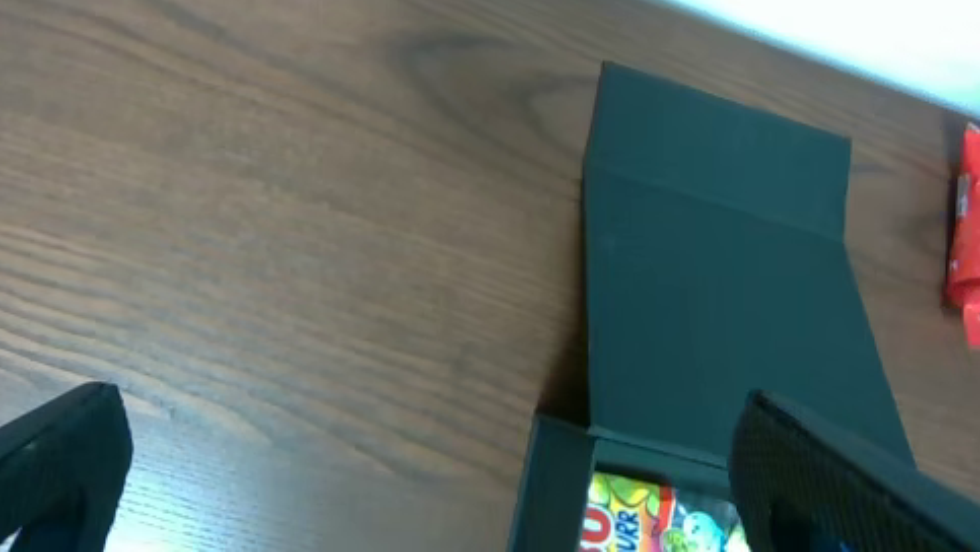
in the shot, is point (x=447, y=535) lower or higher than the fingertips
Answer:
lower
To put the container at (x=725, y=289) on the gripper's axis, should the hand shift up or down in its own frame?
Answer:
down
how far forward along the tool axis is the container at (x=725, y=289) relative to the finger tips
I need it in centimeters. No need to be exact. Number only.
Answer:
27
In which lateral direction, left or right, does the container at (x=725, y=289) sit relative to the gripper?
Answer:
right
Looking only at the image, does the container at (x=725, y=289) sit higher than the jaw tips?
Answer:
yes
